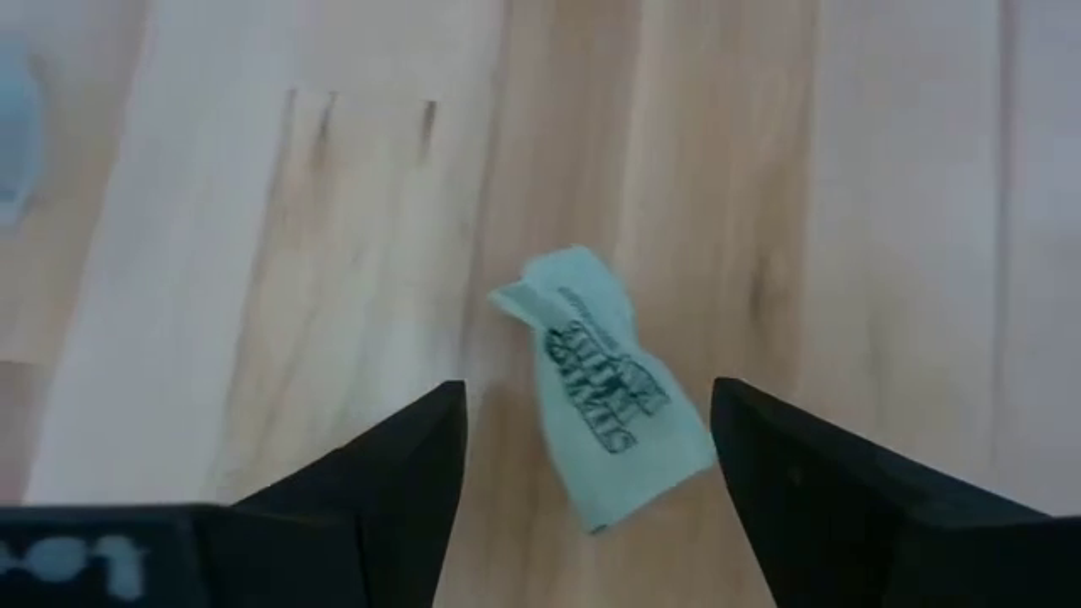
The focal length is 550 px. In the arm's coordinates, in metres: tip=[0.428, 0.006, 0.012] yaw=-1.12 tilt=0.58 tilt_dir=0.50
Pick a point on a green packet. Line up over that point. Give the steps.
Green packet: at (629, 438)
Going straight down, the gripper lands at: (591, 409)
Offset right in the image ≈ 0.009 m
Offset up in the image ≈ -0.007 m
Image right, in the arm's axes = (cos(yaw), sin(yaw)) = (cos(-1.12), sin(-1.12)) = (0.436, -0.900)
Image up, in the arm's axes = (-sin(yaw), cos(yaw)) = (0.900, 0.436)
Move = offset right * image right + offset up * image up = 0.009 * (0.436, -0.900) + (-0.007) * (0.900, 0.436) = (-0.002, -0.011) m
New position = tip + move = (0.428, 0.006) + (-0.002, -0.011) = (0.426, -0.005) m
Length of the move = sqrt((-0.002)^2 + (-0.011)^2) = 0.011 m
Lined up to begin with (within 0.02 m)? 0.011 < 0.02, so yes
